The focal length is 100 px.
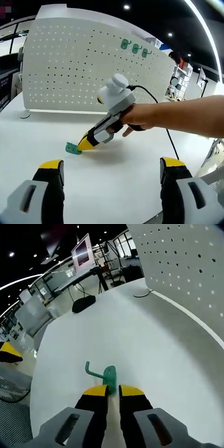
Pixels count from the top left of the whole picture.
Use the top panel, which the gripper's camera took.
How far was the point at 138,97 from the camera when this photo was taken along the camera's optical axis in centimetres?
47.2

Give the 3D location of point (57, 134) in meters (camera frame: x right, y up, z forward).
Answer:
(-0.168, -0.068, 0.263)

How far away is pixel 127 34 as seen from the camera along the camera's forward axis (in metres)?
0.29

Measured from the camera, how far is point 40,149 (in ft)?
0.64

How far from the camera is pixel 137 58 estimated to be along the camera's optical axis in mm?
361

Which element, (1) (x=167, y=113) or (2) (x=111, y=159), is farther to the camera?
(2) (x=111, y=159)

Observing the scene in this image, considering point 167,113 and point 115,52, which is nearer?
point 167,113

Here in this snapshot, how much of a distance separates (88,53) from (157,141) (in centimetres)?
42.6

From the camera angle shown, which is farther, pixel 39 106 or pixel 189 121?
pixel 39 106

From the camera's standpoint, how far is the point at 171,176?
0.206 feet

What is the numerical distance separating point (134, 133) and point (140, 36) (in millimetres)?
3368

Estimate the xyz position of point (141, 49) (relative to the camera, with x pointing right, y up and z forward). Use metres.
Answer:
(0.126, 0.265, 0.345)

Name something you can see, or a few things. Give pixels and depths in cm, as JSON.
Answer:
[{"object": "pegboard", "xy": [74, 66], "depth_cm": 29.9}, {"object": "hook", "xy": [72, 149], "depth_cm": 22.8}]

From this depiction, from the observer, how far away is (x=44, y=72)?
265 mm

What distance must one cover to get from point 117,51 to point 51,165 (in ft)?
1.25

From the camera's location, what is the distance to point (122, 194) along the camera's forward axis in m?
0.16

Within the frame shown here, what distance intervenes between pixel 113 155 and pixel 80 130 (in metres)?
0.14

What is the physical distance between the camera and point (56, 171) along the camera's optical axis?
70mm
